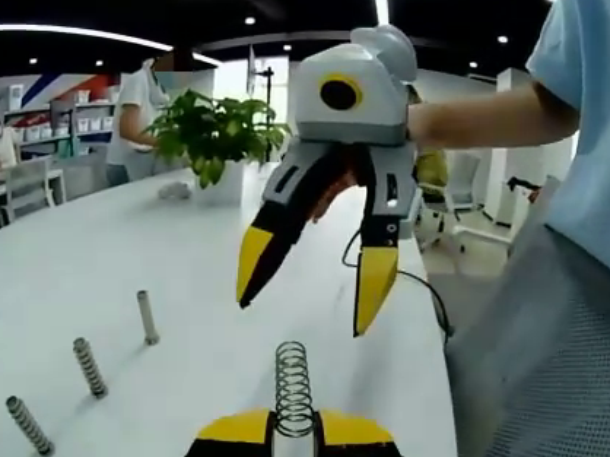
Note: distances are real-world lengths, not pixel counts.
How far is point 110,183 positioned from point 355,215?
1336mm

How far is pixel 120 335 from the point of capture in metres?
0.28

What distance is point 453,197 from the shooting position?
283.8 centimetres

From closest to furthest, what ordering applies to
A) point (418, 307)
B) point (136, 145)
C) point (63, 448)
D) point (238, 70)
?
1. point (63, 448)
2. point (418, 307)
3. point (136, 145)
4. point (238, 70)

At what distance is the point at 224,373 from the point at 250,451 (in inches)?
8.00

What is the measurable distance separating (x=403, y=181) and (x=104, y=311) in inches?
14.31

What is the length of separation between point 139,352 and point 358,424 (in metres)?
0.26

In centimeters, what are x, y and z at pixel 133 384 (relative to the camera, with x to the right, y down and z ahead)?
(-15.3, 13.4, 21.6)

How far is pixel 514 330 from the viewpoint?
22.4 cm

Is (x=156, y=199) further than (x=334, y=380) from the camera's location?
Yes

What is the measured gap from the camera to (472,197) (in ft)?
9.63

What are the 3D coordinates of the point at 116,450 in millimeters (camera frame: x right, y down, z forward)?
(-139, 155, 148)

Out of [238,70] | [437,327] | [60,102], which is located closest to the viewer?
[437,327]

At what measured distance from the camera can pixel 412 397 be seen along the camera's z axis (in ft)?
0.74

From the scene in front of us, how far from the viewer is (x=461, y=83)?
448.4cm

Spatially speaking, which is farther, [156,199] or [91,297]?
[156,199]

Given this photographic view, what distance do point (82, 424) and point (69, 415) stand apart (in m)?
0.02

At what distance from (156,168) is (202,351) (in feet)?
4.70

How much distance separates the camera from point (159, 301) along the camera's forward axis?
1.158 ft

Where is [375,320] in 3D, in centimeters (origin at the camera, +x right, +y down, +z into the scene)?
(8.4, 10.6, 34.3)

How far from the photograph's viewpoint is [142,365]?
240 mm

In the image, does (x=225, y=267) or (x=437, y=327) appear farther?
(x=225, y=267)

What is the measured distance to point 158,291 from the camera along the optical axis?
37.9 centimetres
